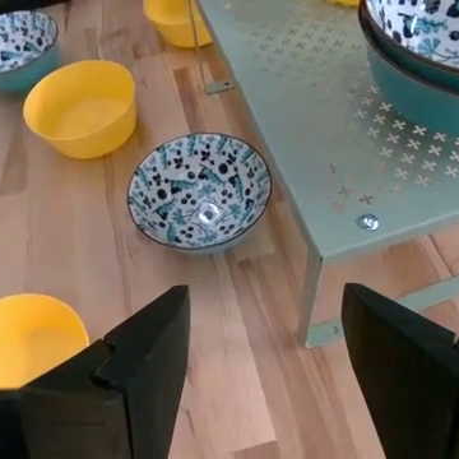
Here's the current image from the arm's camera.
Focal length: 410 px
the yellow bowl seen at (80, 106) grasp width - 120mm
